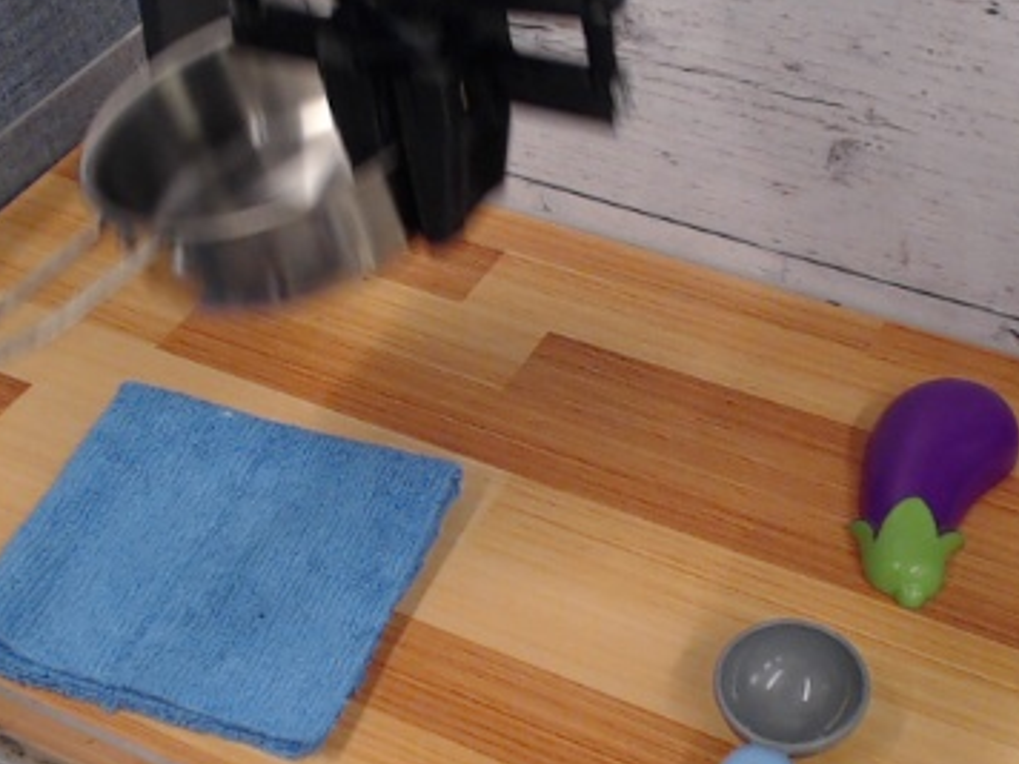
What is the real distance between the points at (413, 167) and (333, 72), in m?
0.04
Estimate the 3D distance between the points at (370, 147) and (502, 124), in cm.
3.2
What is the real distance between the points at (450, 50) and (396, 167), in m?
0.04
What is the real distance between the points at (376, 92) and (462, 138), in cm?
2.5
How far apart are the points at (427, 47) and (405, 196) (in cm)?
4.5
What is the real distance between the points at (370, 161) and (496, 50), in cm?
4.2
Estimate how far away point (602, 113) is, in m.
0.38
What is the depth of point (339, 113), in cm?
40.1
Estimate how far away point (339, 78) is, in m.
0.39
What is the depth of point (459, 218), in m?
0.41
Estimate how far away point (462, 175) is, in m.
0.40
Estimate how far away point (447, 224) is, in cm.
41.1
